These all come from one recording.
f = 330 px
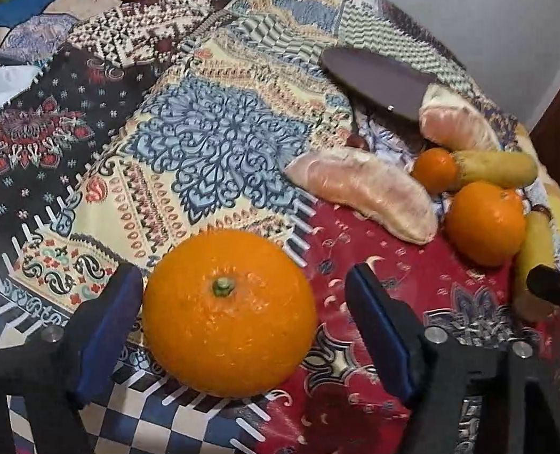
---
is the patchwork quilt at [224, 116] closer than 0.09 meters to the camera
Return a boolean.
False
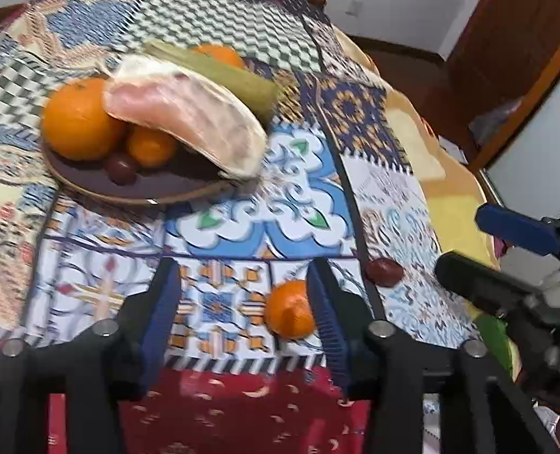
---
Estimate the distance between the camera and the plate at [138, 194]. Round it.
The camera is 0.20 meters from the plate at [138, 194].
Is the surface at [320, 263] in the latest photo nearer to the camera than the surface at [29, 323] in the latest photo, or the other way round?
I'd say the surface at [320, 263] in the latest photo.
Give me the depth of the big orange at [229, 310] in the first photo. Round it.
The big orange at [229, 310] in the first photo sits about 0.10 meters away.
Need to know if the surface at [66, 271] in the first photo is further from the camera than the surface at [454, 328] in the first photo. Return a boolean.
False
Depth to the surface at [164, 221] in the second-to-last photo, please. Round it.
0.16 meters from the camera.
